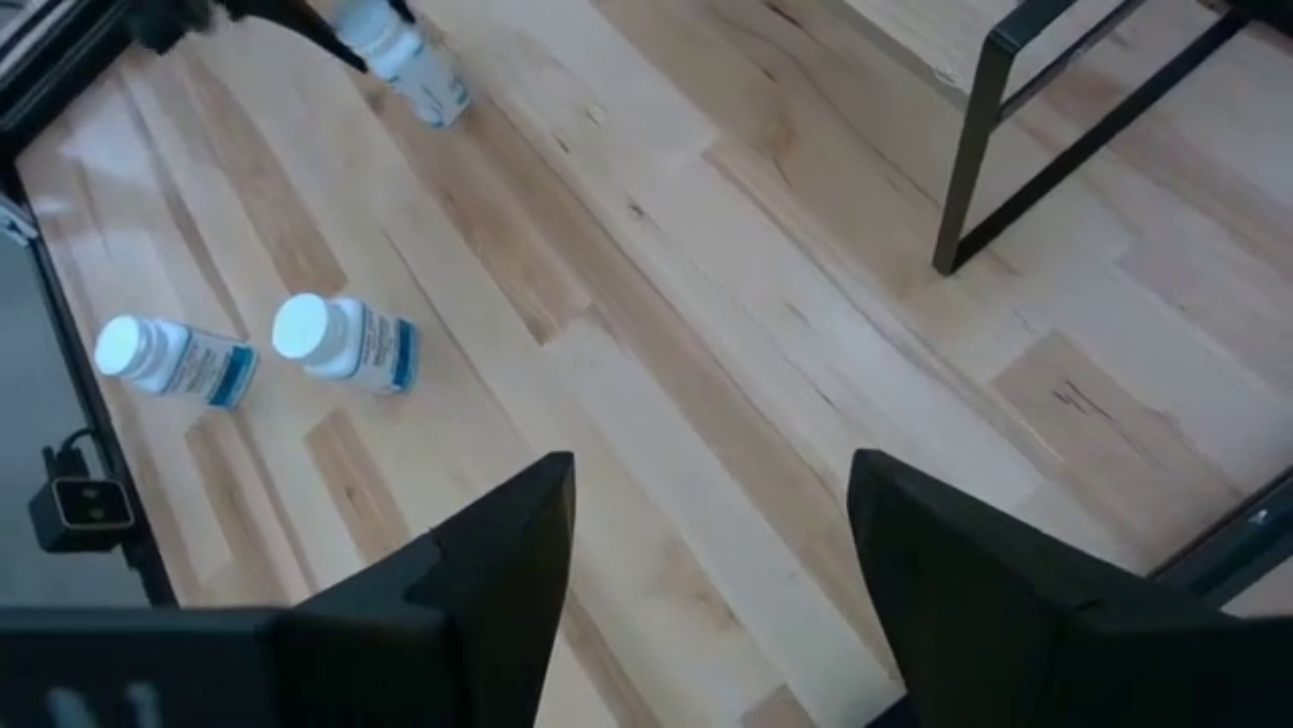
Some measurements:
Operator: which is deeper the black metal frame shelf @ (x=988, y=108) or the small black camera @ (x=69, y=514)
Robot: the small black camera
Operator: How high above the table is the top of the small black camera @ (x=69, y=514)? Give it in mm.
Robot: approximately 55 mm
